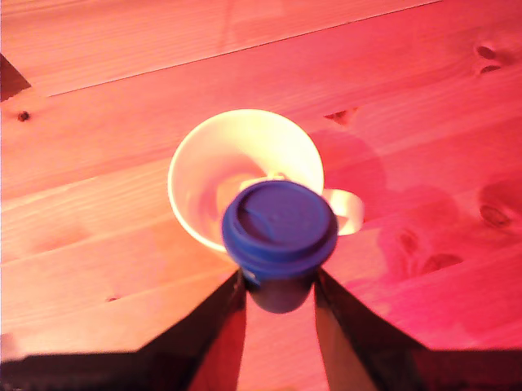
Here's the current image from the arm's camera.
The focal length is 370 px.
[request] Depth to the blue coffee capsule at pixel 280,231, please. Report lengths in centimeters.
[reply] 9.2 cm
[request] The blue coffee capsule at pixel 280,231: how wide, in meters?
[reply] 0.028 m
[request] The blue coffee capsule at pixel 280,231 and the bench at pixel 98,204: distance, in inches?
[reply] 8.4 in
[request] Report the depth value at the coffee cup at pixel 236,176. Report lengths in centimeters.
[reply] 25.7 cm
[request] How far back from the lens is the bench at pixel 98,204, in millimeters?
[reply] 267 mm
